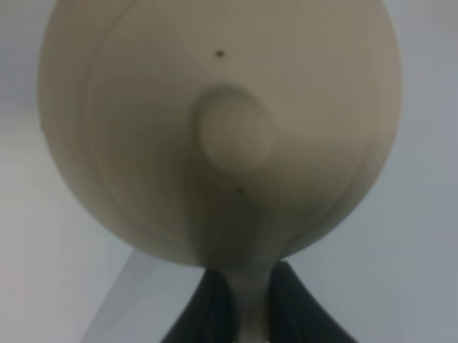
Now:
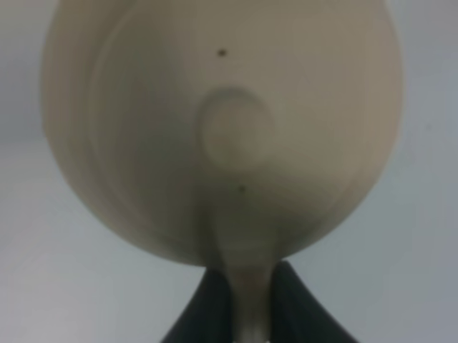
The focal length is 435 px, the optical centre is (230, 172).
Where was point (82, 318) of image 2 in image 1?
out of view
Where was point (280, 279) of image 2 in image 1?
on the gripper
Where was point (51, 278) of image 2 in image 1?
out of view
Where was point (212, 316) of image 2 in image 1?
on the gripper
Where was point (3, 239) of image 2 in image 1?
out of view
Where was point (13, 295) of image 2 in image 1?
out of view
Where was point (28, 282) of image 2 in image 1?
out of view
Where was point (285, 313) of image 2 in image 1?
on the gripper
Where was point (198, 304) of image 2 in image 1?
on the gripper
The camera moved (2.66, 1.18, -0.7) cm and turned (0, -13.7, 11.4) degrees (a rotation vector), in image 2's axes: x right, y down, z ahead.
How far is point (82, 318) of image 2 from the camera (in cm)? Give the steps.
In image 1: out of view, so can't triangulate
Estimated depth ≈ 26.5 cm
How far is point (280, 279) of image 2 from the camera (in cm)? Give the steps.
In image 1: it moves with the camera, so can't triangulate
Estimated depth ≈ 10.4 cm
